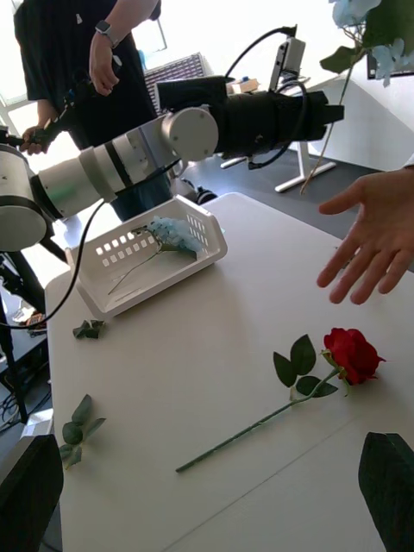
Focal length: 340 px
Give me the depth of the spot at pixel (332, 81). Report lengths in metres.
That's 2.511 metres.
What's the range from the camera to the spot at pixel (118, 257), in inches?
Somewhere near 39.7 inches.
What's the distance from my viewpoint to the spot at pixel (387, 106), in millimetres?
It's about 2275 millimetres away.
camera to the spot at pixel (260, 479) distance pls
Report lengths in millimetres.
The spot at pixel (260, 479) sits about 442 millimetres away.
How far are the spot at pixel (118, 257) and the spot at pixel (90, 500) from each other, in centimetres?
Estimated: 65.4 centimetres.
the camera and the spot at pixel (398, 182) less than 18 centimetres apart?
Nope
